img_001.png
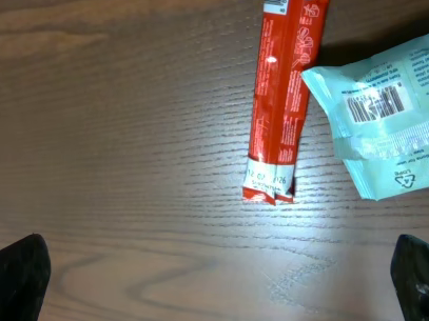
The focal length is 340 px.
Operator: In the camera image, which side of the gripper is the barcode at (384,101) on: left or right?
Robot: right
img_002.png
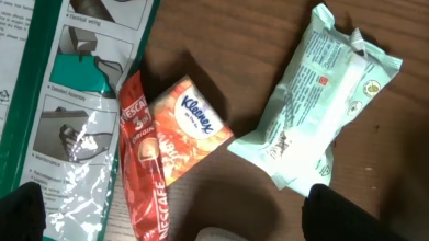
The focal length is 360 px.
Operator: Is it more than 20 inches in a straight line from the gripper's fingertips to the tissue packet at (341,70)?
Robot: no
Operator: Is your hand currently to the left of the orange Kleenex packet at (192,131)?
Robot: yes
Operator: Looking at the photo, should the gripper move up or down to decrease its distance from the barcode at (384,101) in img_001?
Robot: up
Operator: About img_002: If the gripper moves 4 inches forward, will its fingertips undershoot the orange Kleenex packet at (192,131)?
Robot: yes
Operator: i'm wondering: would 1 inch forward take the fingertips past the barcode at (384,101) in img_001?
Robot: no
